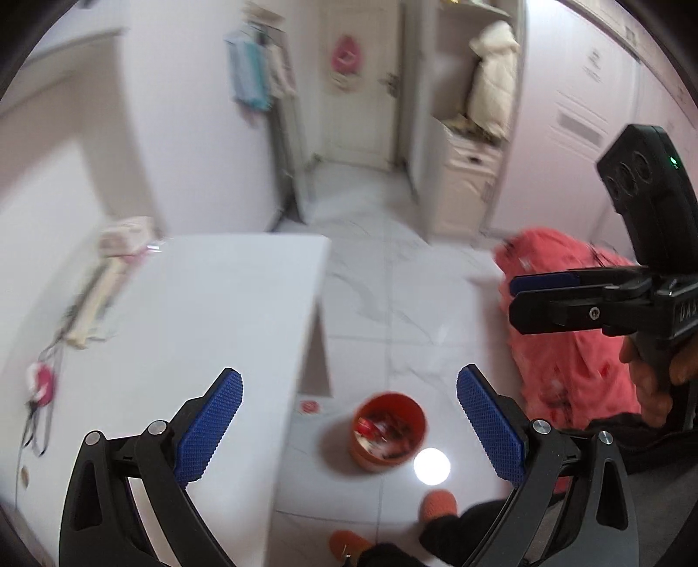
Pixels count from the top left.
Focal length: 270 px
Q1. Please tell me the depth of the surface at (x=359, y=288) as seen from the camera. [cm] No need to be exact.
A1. 144cm

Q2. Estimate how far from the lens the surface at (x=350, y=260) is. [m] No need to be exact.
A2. 1.59m

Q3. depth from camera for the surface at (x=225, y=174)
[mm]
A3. 1069mm

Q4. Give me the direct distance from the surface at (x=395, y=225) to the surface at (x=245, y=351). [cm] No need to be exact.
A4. 171cm

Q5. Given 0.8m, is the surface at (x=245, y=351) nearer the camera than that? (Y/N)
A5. Y

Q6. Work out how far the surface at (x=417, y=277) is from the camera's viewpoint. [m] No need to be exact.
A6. 1.50m

